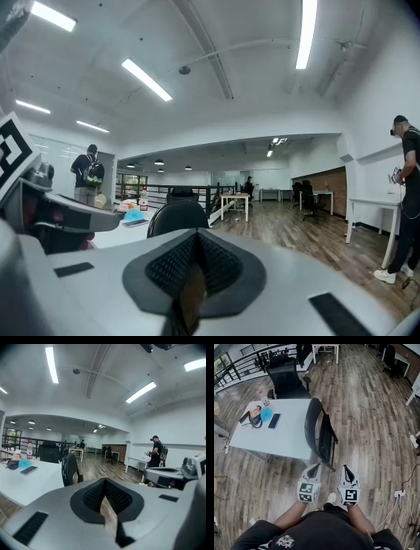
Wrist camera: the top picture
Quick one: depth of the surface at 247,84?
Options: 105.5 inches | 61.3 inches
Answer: 105.5 inches
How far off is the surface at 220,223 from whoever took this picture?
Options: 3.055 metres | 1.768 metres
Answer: 3.055 metres
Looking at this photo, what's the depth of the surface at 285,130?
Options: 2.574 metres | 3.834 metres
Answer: 2.574 metres
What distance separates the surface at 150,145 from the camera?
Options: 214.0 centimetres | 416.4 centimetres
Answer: 416.4 centimetres
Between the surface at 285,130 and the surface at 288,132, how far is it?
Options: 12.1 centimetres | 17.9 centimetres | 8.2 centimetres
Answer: 8.2 centimetres
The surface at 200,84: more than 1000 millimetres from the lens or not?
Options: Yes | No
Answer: Yes
